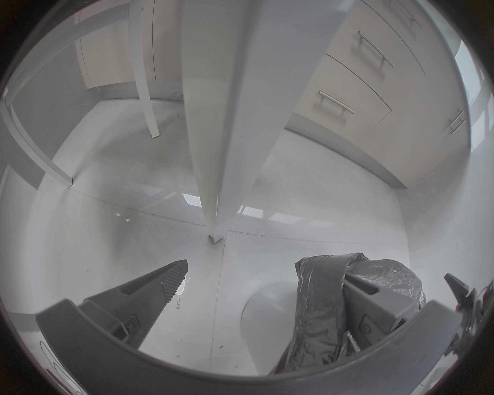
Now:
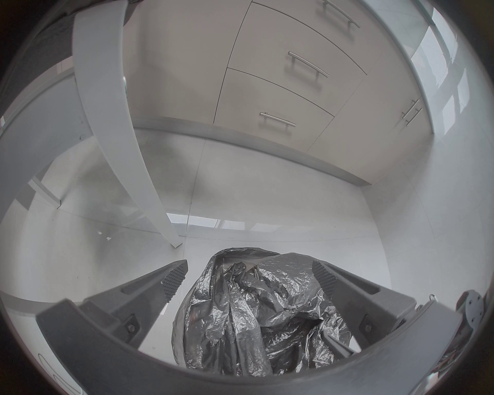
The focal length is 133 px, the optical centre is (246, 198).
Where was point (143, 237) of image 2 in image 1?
[172, 227]
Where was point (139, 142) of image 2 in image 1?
[169, 113]
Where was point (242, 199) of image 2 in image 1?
[291, 189]
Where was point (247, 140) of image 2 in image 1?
[293, 122]
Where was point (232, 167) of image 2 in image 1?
[278, 150]
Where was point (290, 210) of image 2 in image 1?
[337, 207]
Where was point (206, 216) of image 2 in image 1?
[251, 206]
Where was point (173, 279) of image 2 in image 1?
on the gripper
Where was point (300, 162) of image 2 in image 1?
[344, 154]
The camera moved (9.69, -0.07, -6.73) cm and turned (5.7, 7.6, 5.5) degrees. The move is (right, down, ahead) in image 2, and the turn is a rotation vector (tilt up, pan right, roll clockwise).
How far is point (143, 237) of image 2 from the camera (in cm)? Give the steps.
Same point in image 1: (172, 227)
Lens distortion: too large to triangulate
Depth ~ 30.6 cm
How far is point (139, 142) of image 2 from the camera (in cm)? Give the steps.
Same point in image 1: (169, 113)
Lens distortion: too large to triangulate
Depth ~ 45.8 cm
